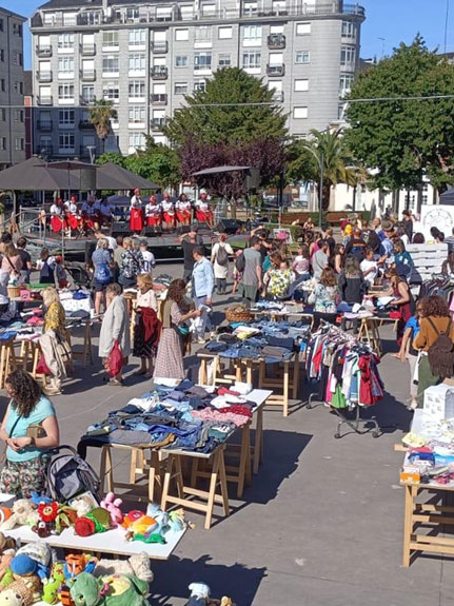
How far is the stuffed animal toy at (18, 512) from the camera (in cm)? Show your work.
Edge pixels: (2, 524), (35, 524)
Actual span ≈ 22.0 cm
Apparent span = 35 - 2 = 33 px
Focal length ≈ 920 px
Depth = focal length * actual span / apparent span = 920 * 22.0 / 33 = 613.3 cm
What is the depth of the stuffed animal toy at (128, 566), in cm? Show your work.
Edge pixels: (96, 565), (153, 573)
Actual span ≈ 34.0 cm
Apparent span = sqrt((153 - 96)^2 + (573 - 565)^2) = 58 px
Depth = focal length * actual span / apparent span = 920 * 34.0 / 58 = 539.3 cm
